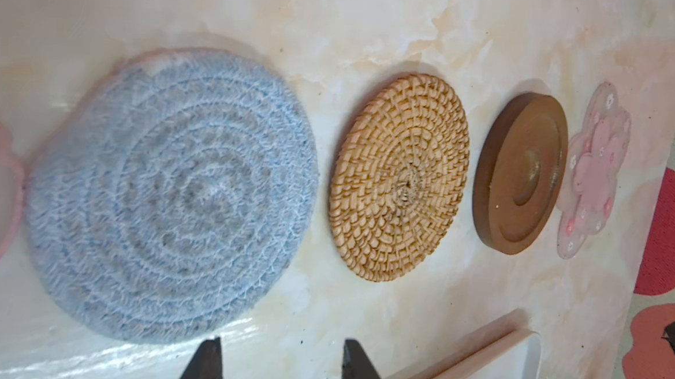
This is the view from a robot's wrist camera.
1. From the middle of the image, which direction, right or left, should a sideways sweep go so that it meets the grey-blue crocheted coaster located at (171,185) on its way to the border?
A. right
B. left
B
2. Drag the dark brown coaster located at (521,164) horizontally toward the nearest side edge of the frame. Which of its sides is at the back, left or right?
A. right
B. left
B
